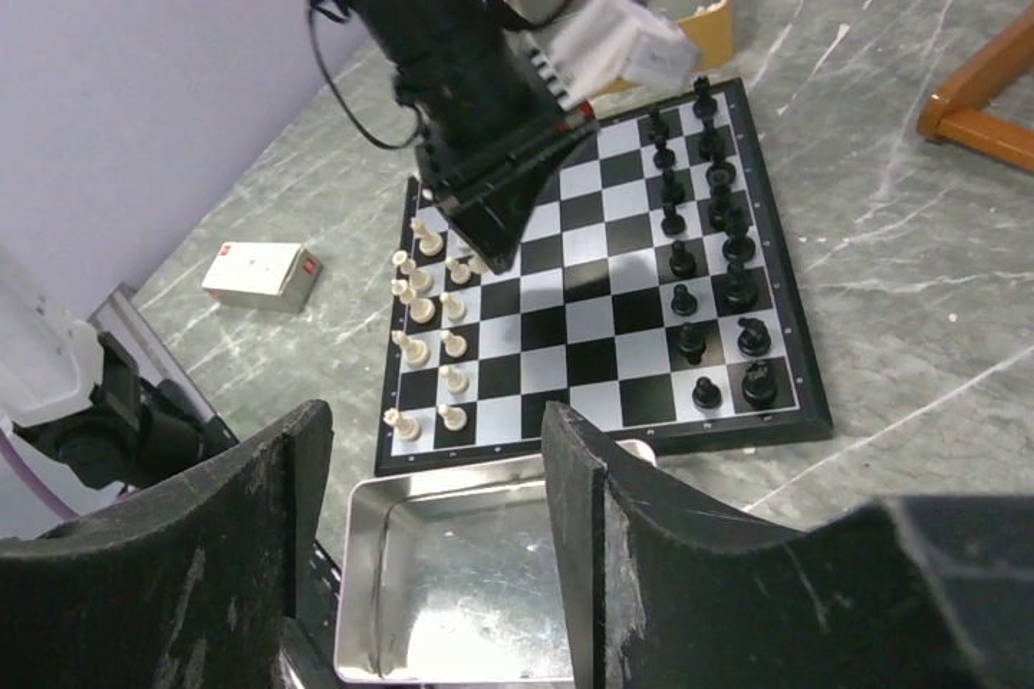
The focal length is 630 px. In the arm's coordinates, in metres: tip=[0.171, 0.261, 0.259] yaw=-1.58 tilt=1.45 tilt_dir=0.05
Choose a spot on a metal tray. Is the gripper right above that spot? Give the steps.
Metal tray: at (450, 603)
Going straight down, the gripper lands at: (638, 596)
Error right in the picture ≈ -0.113 m
Error up in the picture ≈ 0.003 m
Picture right, in the arm's axes = (cos(yaw), sin(yaw)) = (cos(-1.58), sin(-1.58)) = (-0.009, -1.000)
Picture up, in the arm's axes = (-sin(yaw), cos(yaw)) = (1.000, -0.009)
Move = error right * picture right + error up * picture up = -0.113 * (-0.009, -1.000) + 0.003 * (1.000, -0.009) = (0.004, 0.113) m
Target = tip + move = (0.171, 0.261) + (0.004, 0.113) = (0.175, 0.374) m
Distance to move = sqrt(0.004^2 + 0.113^2) = 0.113 m
Lined up (within 0.02 m)? 0.113 >= 0.02, so no
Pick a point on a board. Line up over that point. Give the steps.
Board: at (567, 326)
Going straight down, the gripper lands at: (638, 596)
Error right in the picture ≈ -0.019 m
Error up in the picture ≈ 0.171 m
Picture right, in the arm's axes = (cos(yaw), sin(yaw)) = (cos(-1.58), sin(-1.58)) = (-0.009, -1.000)
Picture up, in the arm's axes = (-sin(yaw), cos(yaw)) = (1.000, -0.009)
Move = error right * picture right + error up * picture up = -0.019 * (-0.009, -1.000) + 0.171 * (1.000, -0.009) = (0.171, 0.017) m
Target = tip + move = (0.171, 0.261) + (0.171, 0.017) = (0.342, 0.278) m
Distance to move = sqrt(0.171^2 + 0.017^2) = 0.172 m
Lined up already (within 0.02 m)? 0.172 >= 0.02, so no
